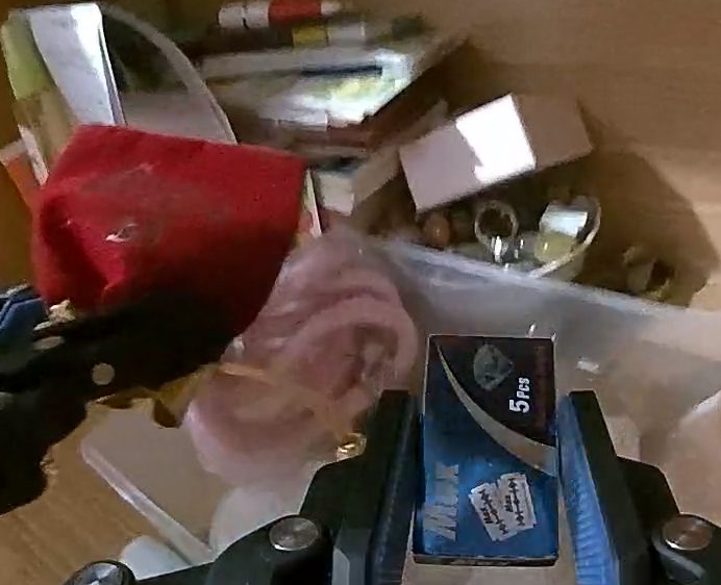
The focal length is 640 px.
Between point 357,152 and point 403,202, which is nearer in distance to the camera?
point 357,152

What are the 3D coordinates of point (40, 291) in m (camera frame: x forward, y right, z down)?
(0.166, -0.091, 0.001)

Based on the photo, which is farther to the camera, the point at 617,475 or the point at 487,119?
the point at 487,119

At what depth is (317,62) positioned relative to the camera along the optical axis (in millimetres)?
313

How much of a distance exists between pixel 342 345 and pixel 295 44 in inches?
6.75

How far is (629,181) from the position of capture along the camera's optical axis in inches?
12.68

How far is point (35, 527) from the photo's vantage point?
0.982 ft

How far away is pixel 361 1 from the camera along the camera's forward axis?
1.160 feet

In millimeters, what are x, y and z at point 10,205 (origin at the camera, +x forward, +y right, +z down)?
(416, -257, -58)

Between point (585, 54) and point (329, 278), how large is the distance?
0.561 feet

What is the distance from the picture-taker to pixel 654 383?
23.5 cm

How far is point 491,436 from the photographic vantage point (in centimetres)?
11.5

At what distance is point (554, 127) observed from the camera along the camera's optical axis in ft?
0.96

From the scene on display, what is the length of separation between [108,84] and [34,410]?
175 millimetres

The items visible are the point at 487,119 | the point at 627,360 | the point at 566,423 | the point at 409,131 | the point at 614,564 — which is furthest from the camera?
the point at 409,131

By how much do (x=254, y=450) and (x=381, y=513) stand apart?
0.16 metres

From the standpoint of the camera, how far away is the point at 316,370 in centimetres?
27.0

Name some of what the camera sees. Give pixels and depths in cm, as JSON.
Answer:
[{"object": "pouch", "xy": [158, 218], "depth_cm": 16.7}]
